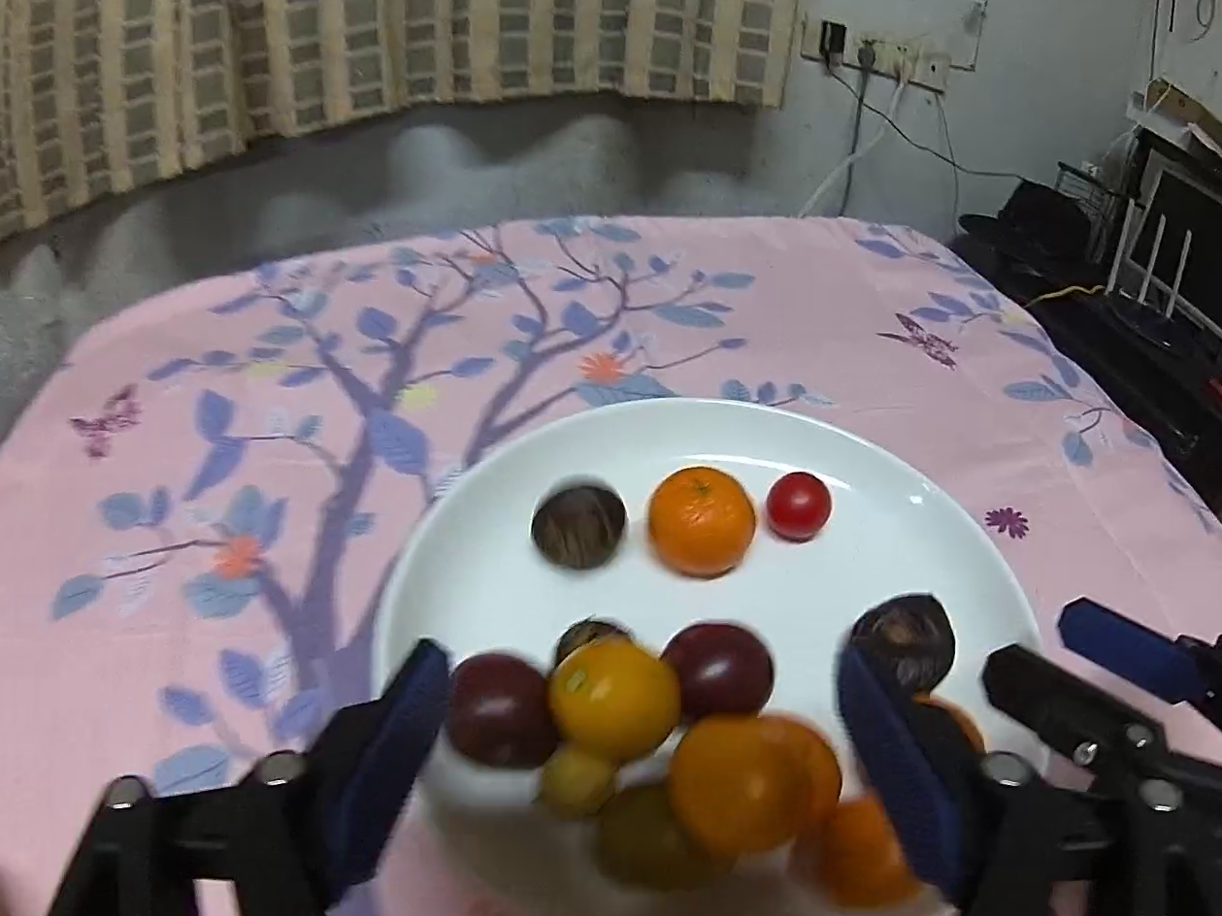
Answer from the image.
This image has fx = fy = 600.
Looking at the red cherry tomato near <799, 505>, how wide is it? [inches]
1.2 in
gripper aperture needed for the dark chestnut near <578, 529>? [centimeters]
3.9 cm
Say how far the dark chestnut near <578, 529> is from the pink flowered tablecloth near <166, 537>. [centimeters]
22.2 cm
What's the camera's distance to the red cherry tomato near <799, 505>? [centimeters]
25.8 cm
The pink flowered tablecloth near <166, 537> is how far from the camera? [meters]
0.237 m
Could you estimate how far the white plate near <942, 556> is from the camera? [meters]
0.251 m
